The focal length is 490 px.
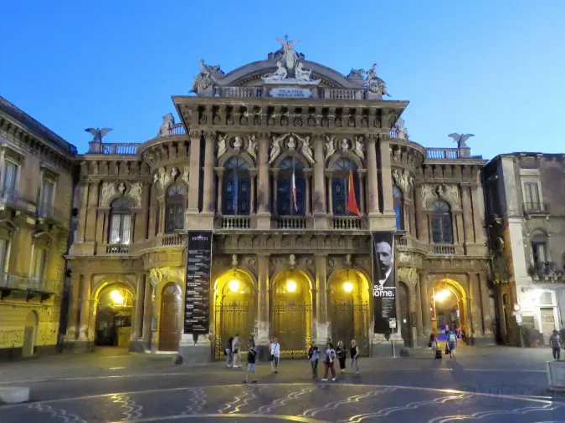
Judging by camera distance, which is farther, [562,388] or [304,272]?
[304,272]

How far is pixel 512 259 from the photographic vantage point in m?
29.5

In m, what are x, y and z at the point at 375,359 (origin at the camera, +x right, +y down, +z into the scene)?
(4.22, 6.70, 22.36)

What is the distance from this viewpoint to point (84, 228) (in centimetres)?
3016

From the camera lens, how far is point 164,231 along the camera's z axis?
27194 mm

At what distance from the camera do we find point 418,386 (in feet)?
47.1

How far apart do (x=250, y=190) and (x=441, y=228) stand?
13546 millimetres

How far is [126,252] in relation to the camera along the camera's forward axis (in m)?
29.4

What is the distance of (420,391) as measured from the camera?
13.5 meters

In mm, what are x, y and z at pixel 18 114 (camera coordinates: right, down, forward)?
(-14125, -5228, 26782)

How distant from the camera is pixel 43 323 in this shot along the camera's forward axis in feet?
92.0

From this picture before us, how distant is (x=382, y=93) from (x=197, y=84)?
32.3 ft

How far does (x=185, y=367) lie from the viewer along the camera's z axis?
20630mm

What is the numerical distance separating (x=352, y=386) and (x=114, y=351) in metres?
18.8

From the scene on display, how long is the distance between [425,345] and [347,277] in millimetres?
6757

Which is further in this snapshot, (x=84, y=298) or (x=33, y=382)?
(x=84, y=298)

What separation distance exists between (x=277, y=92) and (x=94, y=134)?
13.3 m

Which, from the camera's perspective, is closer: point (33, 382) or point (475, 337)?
point (33, 382)

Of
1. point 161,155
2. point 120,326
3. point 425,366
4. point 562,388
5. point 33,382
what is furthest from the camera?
point 120,326

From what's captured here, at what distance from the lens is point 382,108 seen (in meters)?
25.1

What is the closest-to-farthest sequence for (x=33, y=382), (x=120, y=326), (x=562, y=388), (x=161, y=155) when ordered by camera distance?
(x=562, y=388)
(x=33, y=382)
(x=161, y=155)
(x=120, y=326)

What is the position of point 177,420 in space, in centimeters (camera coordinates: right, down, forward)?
(-209, 420, 994)

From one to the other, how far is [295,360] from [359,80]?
16.4 metres
